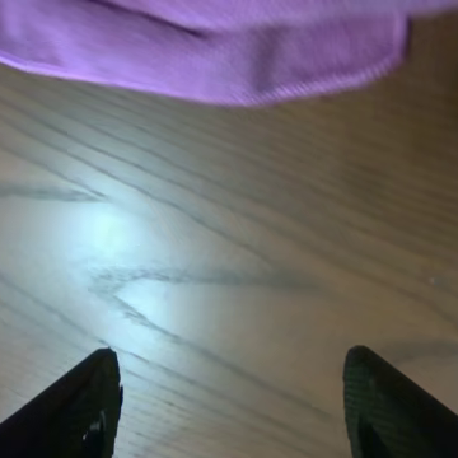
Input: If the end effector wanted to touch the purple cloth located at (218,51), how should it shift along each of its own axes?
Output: 0.4cm left / 6.7cm up / 9.4cm forward.
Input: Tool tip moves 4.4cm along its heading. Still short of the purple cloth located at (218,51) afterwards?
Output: Yes.
